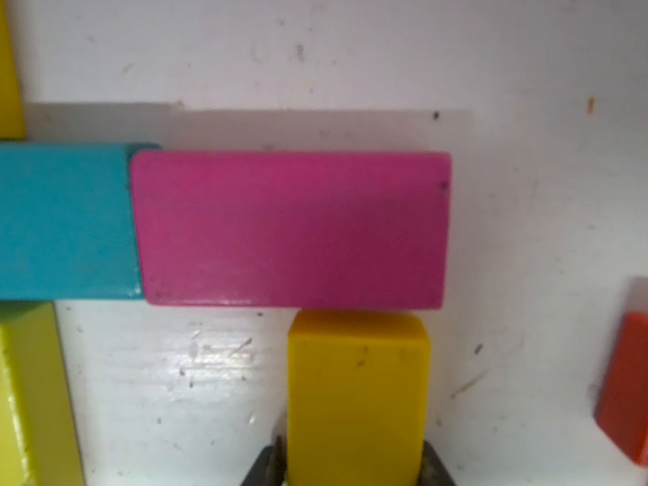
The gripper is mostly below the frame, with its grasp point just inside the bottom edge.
distance from camera to the short yellow block located at (356, 385)?
Answer: 0.074 m.
For alignment with the magenta located at (290, 228), what lateral step should the arm take?
Answer: Left by 0.010 m.
If I wanted my jaws lined up with the short yellow block located at (356, 385), how far would I slide sideways?
Answer: Right by 0.003 m.
To aim at the magenta located at (290, 228), must I shift up or down in what my camera sees?
Answer: Up.
